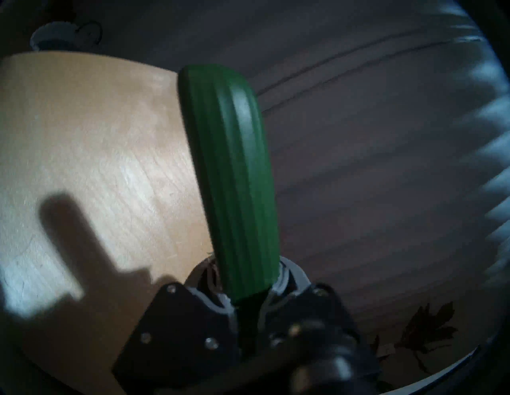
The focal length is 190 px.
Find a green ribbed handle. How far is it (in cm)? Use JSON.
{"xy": [222, 117], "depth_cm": 6.1}
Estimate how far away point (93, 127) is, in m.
0.146
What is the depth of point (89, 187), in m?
0.131
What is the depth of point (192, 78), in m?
0.060
